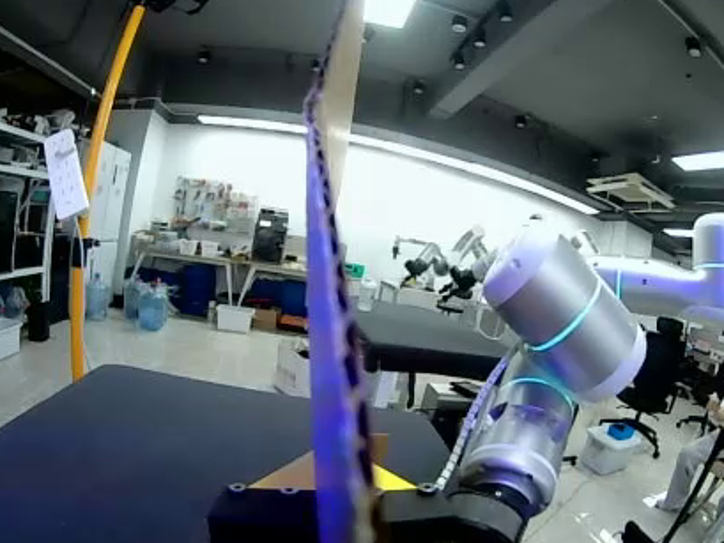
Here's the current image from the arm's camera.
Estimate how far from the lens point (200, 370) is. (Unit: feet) 8.5 feet
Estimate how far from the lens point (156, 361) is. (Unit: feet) 8.4 feet
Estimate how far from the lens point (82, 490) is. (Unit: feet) 0.9 feet
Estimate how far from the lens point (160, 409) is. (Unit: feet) 1.7 feet
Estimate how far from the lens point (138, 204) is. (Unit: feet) 13.6 feet
